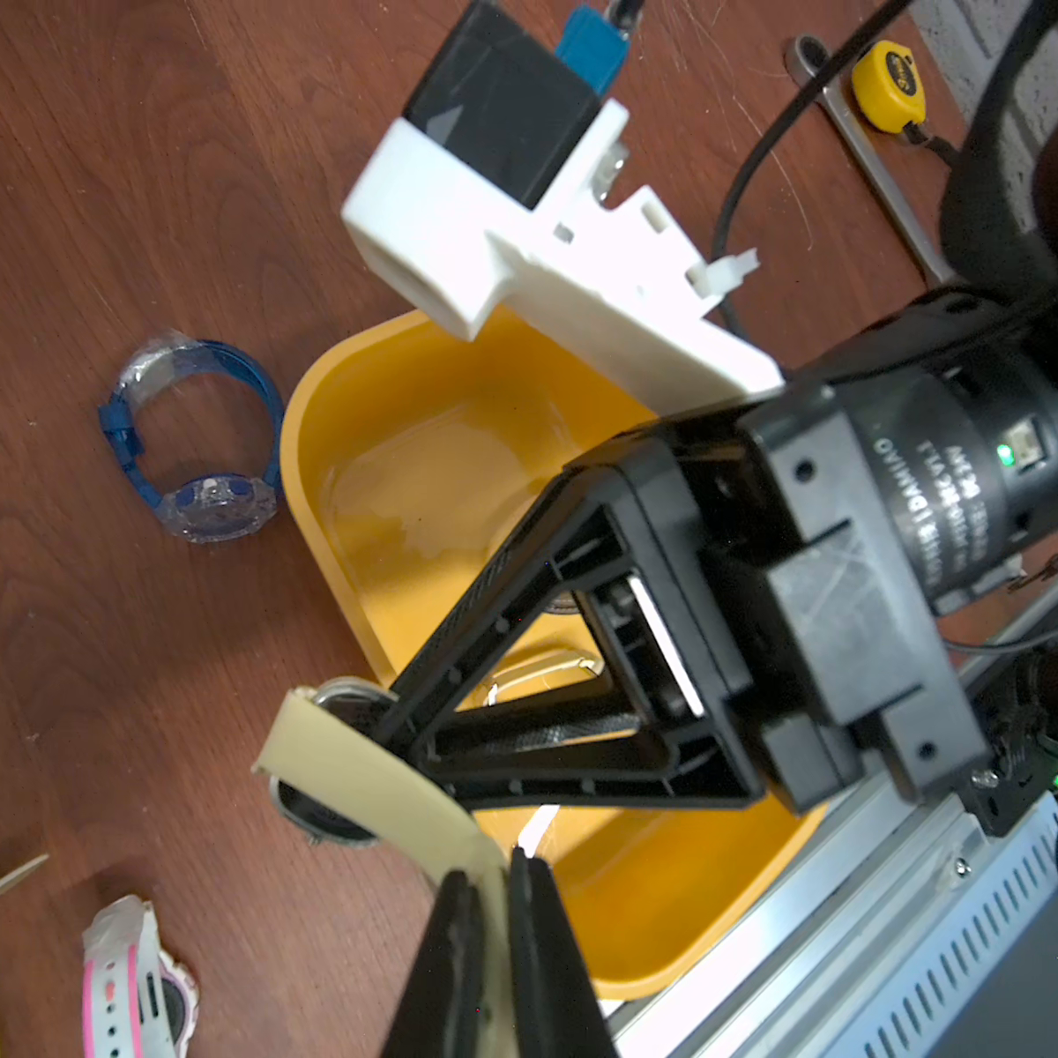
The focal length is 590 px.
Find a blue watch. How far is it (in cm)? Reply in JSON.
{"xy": [226, 504], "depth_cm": 22.2}
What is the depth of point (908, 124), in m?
0.446
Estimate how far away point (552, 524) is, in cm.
11.7
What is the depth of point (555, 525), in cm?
11.6
